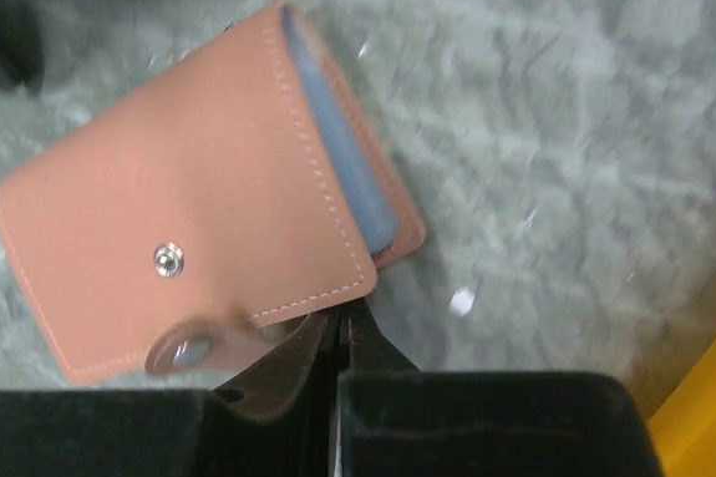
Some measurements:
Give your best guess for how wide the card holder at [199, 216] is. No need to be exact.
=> 7 centimeters
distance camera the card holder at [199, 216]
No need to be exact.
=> 12 centimeters
